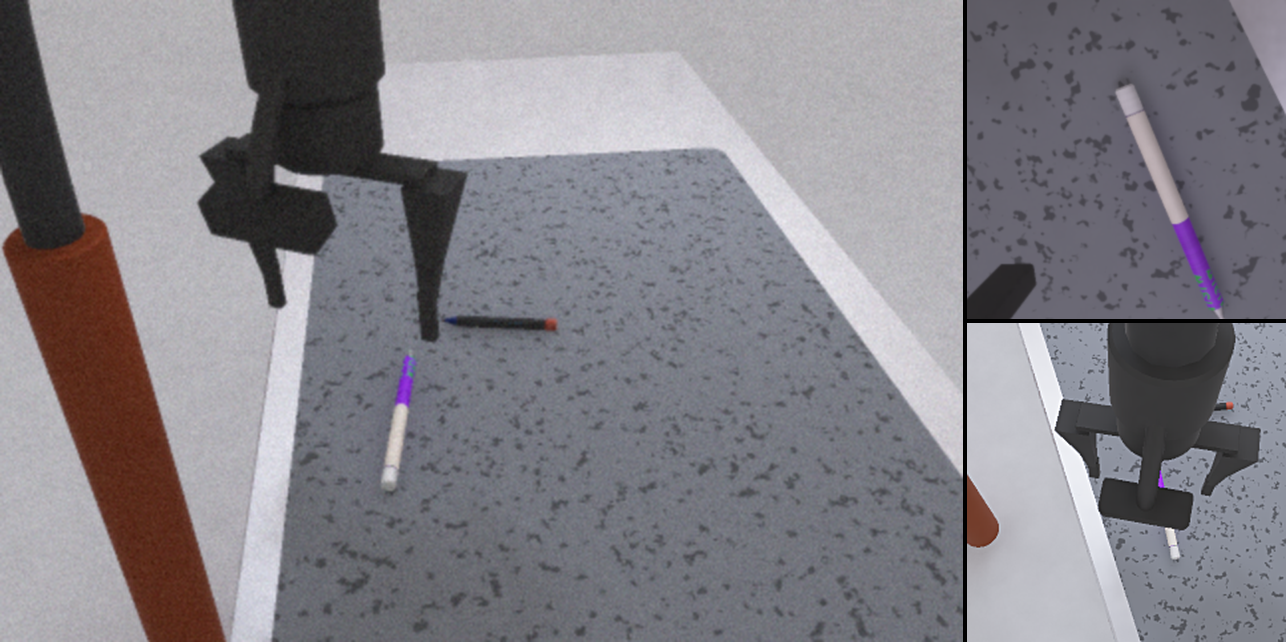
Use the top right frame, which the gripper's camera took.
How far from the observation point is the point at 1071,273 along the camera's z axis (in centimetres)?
23.0

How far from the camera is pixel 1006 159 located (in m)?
0.219

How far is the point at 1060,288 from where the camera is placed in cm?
23.4

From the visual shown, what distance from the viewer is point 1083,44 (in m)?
0.192
